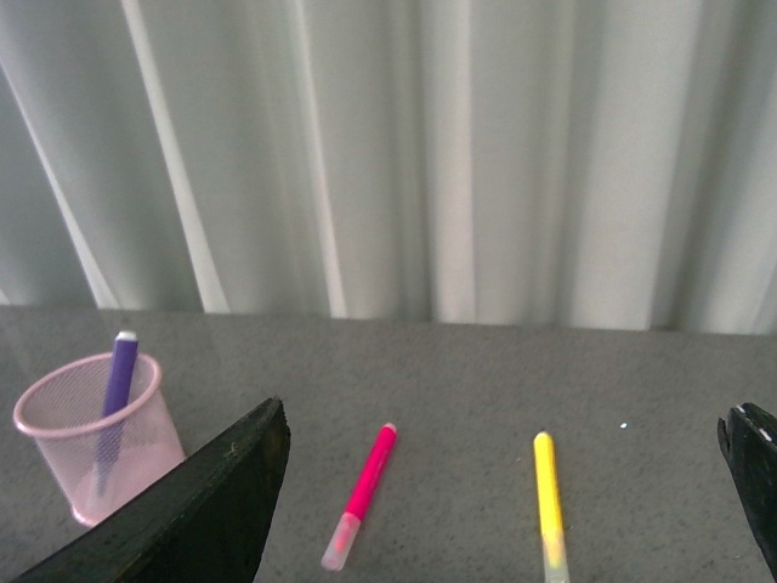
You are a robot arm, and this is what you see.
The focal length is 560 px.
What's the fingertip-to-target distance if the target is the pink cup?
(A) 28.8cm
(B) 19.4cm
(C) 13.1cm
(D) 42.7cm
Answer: (D)
